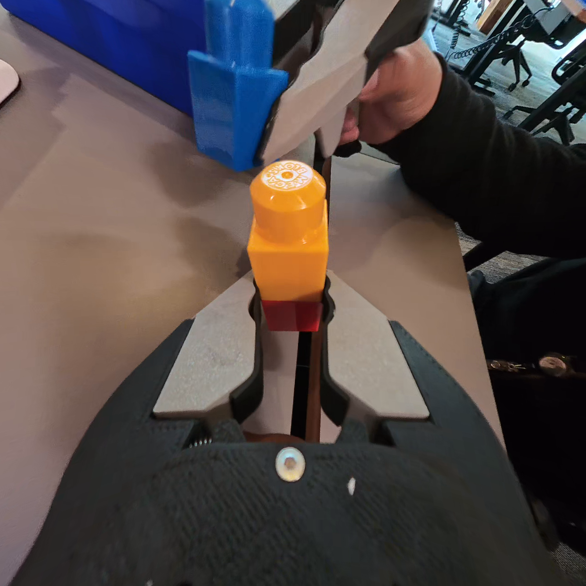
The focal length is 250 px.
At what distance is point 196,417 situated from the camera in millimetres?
62

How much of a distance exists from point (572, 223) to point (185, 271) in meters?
0.41

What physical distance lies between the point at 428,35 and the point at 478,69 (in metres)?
0.91

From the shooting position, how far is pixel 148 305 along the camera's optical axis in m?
0.17

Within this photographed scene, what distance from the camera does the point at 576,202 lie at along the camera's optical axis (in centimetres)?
26.6

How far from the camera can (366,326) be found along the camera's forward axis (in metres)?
0.09

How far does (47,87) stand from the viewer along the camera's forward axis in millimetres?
220

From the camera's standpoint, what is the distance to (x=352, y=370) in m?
0.07

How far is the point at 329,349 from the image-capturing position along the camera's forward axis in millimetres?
82

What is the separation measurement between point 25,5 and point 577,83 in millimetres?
2525

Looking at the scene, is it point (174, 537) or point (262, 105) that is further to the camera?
point (262, 105)

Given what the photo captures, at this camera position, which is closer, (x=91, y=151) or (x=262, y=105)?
(x=262, y=105)

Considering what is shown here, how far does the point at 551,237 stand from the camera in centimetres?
29.3

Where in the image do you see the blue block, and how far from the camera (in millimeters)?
(233, 95), 99 millimeters

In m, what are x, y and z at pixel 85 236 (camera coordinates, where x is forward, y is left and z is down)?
(0.179, 0.151, -0.041)

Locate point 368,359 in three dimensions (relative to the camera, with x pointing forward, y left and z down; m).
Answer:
(0.078, -0.024, 0.021)

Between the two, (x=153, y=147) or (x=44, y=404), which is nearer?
(x=44, y=404)

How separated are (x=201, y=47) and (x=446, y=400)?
275 mm
